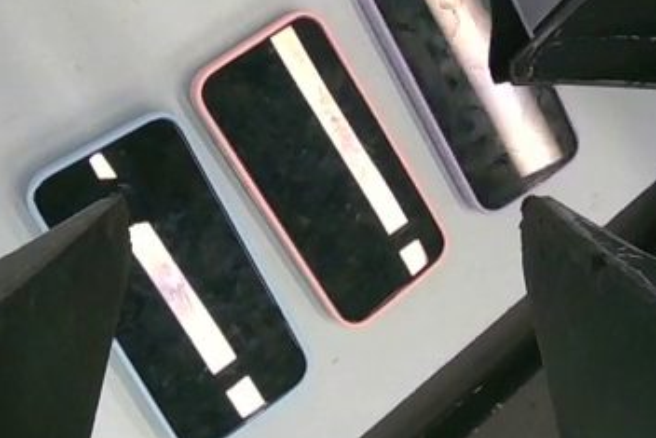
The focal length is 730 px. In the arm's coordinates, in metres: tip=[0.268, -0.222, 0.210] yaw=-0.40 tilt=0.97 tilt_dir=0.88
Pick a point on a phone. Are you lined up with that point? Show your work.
Phone: pixel (282, 103)
Spot straight below the gripper: (162, 183)
Gap right in the image: about 0.056 m
Gap up in the image: about 0.037 m
Image right, in the arm's axes = (cos(yaw), sin(yaw)) = (cos(-0.40), sin(-0.40)) = (0.921, -0.389)
Image up, in the arm's axes = (-sin(yaw), cos(yaw)) = (0.389, 0.921)
Move = gap right * image right + gap up * image up = 0.056 * (0.921, -0.389) + 0.037 * (0.389, 0.921) = (0.066, 0.012) m
Goal = tip + move = (0.268, -0.222) + (0.066, 0.012) = (0.334, -0.210) m
Distance to move = sqrt(0.066^2 + 0.012^2) = 0.067 m
Lined up (within 0.02 m)? 0.067 >= 0.02, so no
